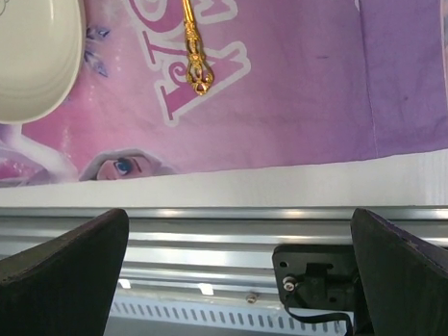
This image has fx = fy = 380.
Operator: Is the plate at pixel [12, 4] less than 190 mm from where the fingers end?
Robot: no
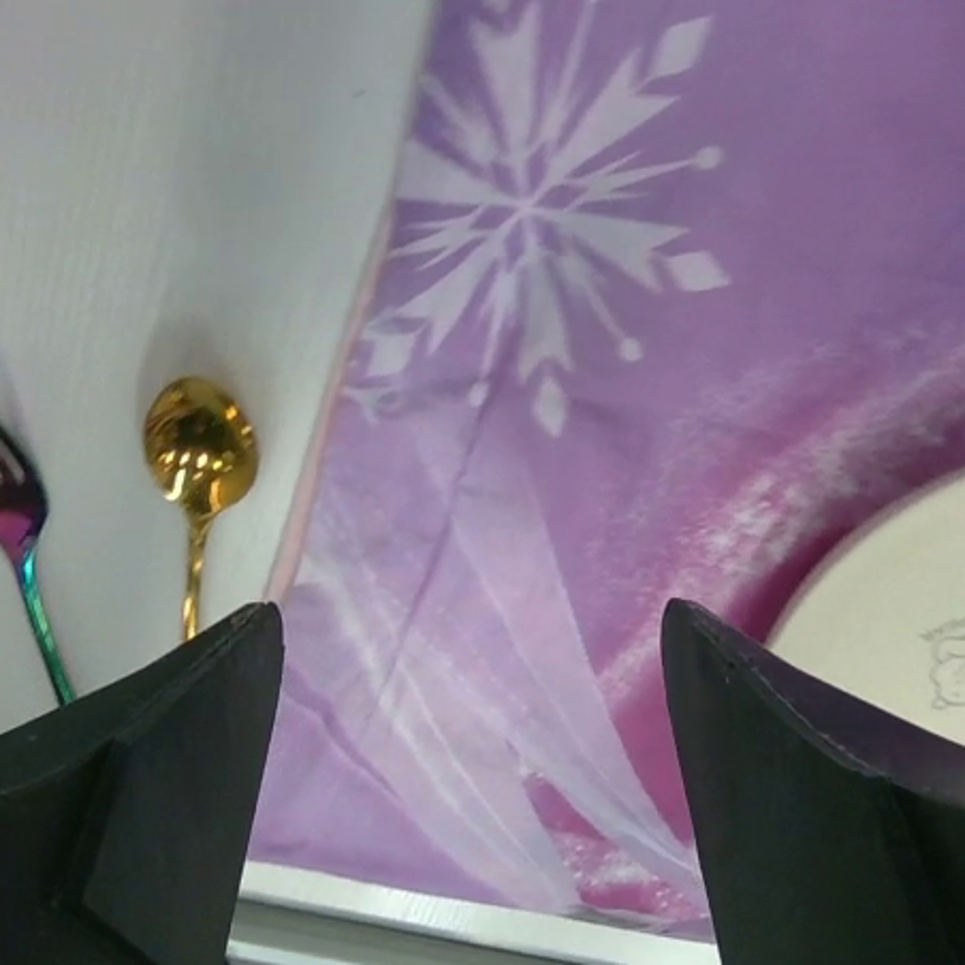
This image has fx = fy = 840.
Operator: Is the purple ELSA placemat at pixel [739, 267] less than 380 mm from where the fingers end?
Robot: yes
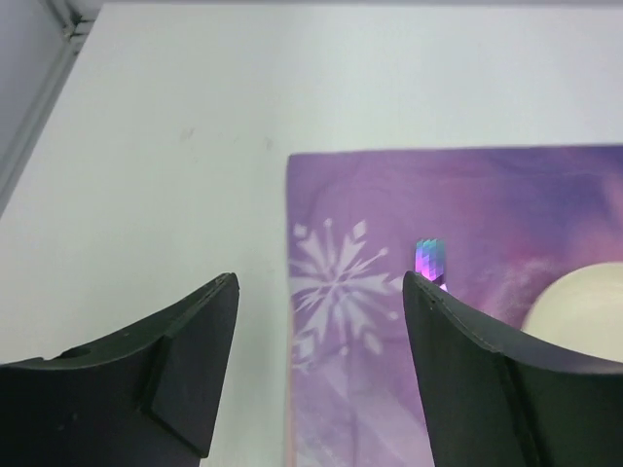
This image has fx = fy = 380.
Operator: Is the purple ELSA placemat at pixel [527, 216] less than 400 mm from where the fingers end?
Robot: yes
